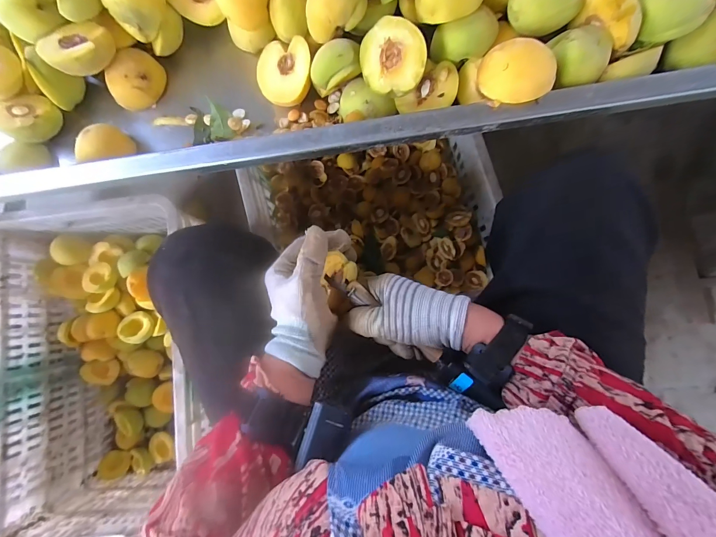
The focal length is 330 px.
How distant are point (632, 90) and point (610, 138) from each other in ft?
1.998

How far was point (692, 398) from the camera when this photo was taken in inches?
27.74

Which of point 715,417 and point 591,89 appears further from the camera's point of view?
point 715,417

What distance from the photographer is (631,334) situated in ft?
1.036

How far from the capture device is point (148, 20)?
1.077 ft

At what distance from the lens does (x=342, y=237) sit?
1.068 ft

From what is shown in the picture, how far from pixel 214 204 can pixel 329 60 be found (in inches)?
24.39

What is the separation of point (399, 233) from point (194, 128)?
339mm

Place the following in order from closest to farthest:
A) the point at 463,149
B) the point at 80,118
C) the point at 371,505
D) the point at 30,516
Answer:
the point at 371,505
the point at 80,118
the point at 463,149
the point at 30,516

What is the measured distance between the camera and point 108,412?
2.463ft

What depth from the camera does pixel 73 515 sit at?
594 mm

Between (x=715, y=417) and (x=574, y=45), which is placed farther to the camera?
(x=715, y=417)

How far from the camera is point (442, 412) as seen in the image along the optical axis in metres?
0.291

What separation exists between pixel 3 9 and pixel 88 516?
2.479 feet

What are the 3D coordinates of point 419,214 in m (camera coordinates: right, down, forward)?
(0.105, -0.092, 0.566)

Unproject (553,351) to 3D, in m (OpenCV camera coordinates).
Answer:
(0.161, 0.068, 0.273)

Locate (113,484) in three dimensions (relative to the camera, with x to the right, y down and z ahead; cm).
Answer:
(-51.3, 45.4, 69.6)

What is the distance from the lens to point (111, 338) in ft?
2.109

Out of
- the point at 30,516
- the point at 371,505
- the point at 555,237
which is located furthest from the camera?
the point at 30,516

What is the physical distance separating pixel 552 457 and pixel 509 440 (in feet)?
0.072

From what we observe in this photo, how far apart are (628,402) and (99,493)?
35.60 inches

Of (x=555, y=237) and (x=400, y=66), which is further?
(x=555, y=237)

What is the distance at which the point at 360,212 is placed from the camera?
58.0 centimetres
